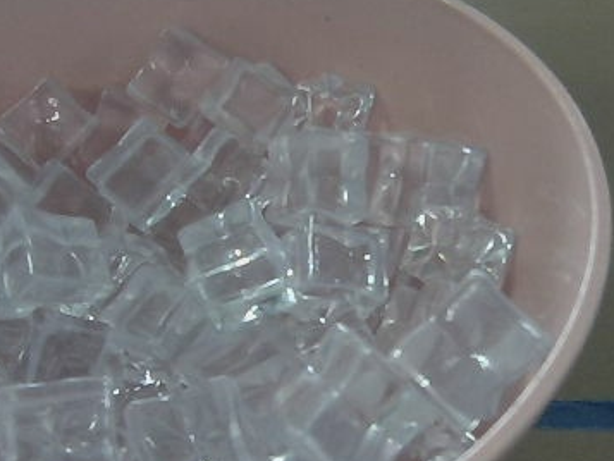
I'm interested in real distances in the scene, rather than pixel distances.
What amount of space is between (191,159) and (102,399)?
0.085 meters

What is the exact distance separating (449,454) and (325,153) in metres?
0.097

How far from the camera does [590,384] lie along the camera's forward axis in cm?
23.5

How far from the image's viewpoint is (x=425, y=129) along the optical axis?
221mm

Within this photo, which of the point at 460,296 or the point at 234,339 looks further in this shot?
the point at 234,339

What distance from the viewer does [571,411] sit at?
22.8 cm

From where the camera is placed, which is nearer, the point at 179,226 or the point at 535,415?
the point at 535,415

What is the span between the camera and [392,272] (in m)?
0.193

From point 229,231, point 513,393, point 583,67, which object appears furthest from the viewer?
point 583,67

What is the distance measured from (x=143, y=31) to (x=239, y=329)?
0.101 m

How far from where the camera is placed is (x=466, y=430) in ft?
0.486

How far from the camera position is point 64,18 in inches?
9.20

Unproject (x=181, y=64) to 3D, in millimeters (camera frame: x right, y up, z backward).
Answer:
(-37, 48, -237)

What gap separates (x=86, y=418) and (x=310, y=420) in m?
0.045

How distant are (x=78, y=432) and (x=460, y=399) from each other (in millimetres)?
76

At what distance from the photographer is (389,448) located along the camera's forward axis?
0.493 ft

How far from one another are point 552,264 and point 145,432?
0.091 m

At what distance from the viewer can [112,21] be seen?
0.775 feet

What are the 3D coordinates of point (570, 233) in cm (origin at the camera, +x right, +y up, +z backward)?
(5.4, -0.1, -16.3)

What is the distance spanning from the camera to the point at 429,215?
197 mm

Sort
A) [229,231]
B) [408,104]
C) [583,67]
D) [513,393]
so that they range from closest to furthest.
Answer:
[513,393] < [229,231] < [408,104] < [583,67]

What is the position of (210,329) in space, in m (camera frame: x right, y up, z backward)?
(-0.023, -0.023, -0.187)

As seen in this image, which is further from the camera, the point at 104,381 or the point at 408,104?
the point at 408,104
